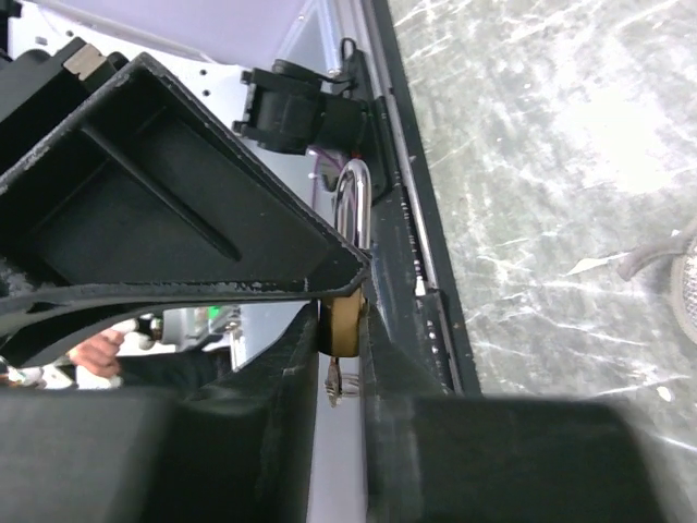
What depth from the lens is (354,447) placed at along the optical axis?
1.605ft

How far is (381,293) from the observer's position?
1.525 ft

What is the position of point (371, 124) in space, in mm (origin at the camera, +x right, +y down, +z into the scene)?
(18, -154, 489)

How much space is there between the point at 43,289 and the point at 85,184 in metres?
0.029

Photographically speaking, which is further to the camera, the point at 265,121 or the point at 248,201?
the point at 265,121

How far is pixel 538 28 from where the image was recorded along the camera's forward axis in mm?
327

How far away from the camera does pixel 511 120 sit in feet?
1.125

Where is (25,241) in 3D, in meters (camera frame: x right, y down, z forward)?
(-0.085, -0.005, 0.108)

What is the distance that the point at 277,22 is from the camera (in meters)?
0.693

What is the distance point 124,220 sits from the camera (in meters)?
0.113

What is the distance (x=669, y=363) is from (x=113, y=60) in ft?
0.980

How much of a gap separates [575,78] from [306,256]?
277mm

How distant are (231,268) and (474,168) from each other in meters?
0.301

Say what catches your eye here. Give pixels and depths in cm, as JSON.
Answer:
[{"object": "small key", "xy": [334, 384], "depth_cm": 13.2}]

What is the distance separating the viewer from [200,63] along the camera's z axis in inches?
16.05

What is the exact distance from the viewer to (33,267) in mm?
104

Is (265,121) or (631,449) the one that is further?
(265,121)

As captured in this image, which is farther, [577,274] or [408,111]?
[408,111]
